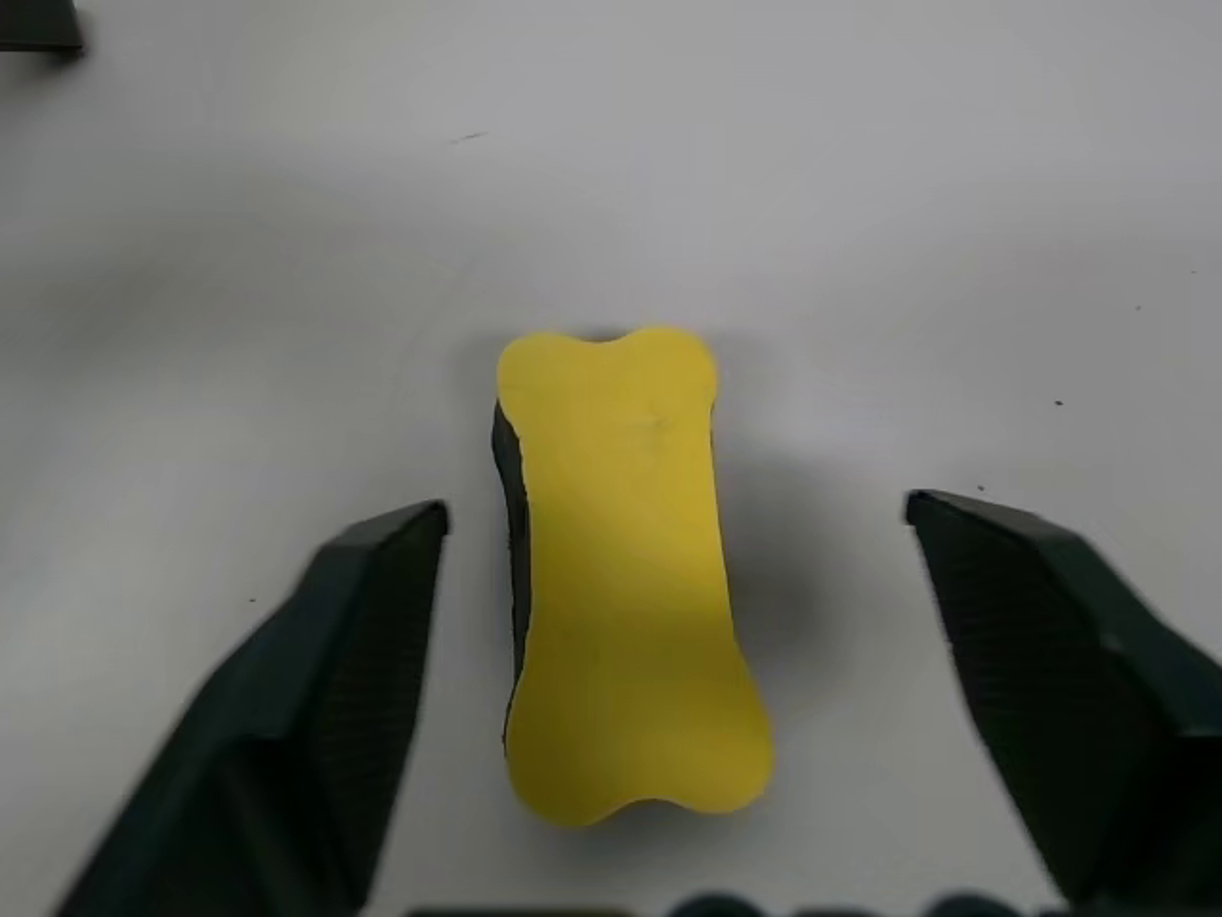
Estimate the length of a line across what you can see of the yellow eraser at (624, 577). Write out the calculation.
Actual size ≈ 6.9 cm
Opposite edges: (604, 341), (643, 801)
Size in the image = √((643 - 604)² + (801 - 341)²) = 462 px
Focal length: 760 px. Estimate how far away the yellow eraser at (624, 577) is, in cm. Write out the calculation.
Depth = focal length · actual size / size in the image = 760 · 6.9 / 462 = 11.4 cm
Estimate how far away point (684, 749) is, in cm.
10.2
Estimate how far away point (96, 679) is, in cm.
11.4
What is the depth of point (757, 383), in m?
0.140
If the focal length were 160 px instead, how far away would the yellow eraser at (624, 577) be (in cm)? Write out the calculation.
Depth = focal length · actual size / size in the image = 160 · 6.9 / 462 = 2.4 cm
